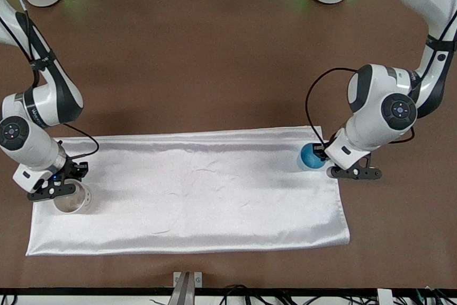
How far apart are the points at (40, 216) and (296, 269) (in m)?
0.74
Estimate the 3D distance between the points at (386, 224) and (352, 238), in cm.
11.9
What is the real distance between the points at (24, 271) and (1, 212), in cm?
18.5
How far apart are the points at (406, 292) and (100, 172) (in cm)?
91.6
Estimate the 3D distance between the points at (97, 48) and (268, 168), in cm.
70.2
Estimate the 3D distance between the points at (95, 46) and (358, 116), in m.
0.87
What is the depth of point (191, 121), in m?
1.11
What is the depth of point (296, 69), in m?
1.17
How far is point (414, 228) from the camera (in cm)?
99.1
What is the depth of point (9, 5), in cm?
69.5
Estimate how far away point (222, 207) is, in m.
1.01
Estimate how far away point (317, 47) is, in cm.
119.2
